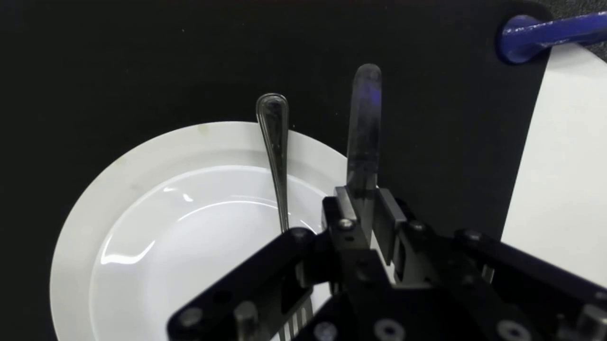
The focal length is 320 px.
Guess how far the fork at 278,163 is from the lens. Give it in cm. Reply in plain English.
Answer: The z-distance from the camera to the fork at 278,163 is 20.0 centimetres.
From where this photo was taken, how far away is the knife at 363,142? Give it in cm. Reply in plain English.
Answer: The scene depth at the knife at 363,142 is 16.4 centimetres.
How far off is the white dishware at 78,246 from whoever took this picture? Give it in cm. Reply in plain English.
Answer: Seen from the camera, the white dishware at 78,246 lies at a depth of 20.9 centimetres.
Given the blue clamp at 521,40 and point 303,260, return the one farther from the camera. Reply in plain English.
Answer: Comparing the blue clamp at 521,40 with point 303,260, the object at greater depth is the blue clamp at 521,40.
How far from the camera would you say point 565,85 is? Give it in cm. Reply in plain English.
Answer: Relative to the camera, point 565,85 sits at a depth of 21.9 centimetres.
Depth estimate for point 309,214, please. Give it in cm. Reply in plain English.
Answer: The scene depth at point 309,214 is 21.9 centimetres.
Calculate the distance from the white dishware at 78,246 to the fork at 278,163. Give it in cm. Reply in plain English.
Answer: A string stretched from the white dishware at 78,246 to the fork at 278,163 would measure 14.0 centimetres.
